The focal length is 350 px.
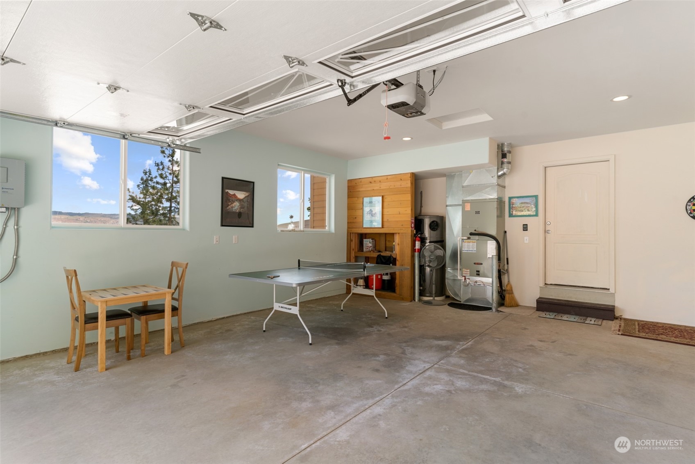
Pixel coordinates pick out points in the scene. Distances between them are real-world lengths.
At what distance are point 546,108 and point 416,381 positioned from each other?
3752 mm

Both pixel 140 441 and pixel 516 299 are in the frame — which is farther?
pixel 516 299

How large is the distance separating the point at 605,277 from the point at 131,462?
6.62 meters

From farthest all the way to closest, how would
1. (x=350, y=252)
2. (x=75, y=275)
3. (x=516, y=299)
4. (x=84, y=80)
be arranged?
(x=350, y=252), (x=516, y=299), (x=75, y=275), (x=84, y=80)

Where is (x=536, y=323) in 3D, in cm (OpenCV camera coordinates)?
(281, 135, 518)

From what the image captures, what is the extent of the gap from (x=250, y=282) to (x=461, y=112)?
13.8ft

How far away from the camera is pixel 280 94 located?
3082 mm

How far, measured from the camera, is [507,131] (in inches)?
215

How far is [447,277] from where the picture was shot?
6.84 metres

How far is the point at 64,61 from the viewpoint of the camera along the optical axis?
2346 mm

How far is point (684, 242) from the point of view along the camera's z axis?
16.5 ft

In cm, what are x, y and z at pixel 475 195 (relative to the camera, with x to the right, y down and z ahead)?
(238, -68, 645)

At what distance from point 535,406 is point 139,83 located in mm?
3939

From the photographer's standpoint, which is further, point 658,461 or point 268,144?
point 268,144

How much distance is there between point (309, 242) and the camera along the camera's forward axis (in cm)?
679

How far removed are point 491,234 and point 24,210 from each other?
6.45m

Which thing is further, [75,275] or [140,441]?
[75,275]

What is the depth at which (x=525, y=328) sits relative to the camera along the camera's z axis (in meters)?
4.91

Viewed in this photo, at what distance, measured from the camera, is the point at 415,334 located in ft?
14.8

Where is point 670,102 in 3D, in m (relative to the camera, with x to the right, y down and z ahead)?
(3.93, -1.58, 4.25)

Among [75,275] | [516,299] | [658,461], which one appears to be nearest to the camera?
[658,461]

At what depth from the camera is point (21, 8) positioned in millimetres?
1792

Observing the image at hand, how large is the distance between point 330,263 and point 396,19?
12.5 ft
